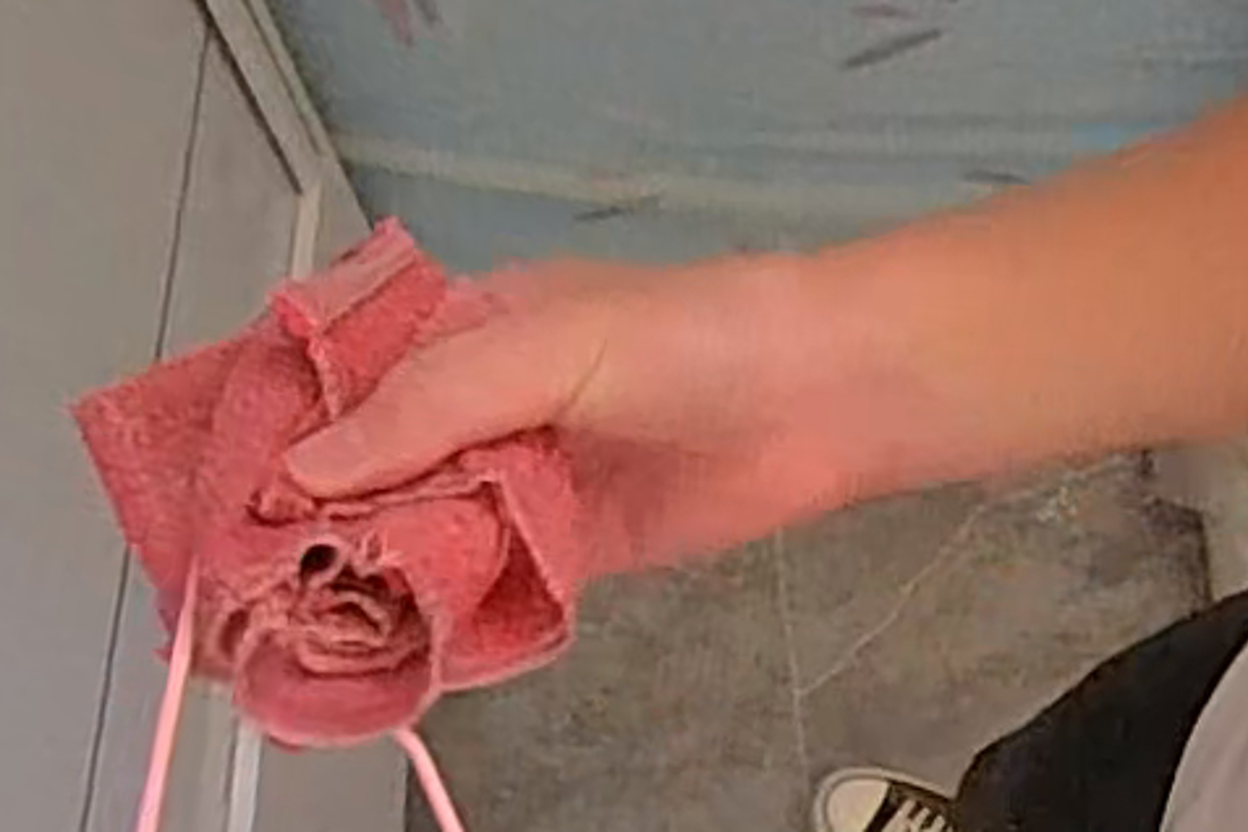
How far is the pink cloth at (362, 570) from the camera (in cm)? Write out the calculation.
Edge pixels: (276, 291), (495, 684)
Physical size ≈ 10.5 cm
Size in the image = √((495 - 276)² + (684 - 291)²) = 450 px
Focal length ≈ 1500 px
Depth = focal length · physical size / size in the image = 1500 · 10.5 / 450 = 35.0 cm
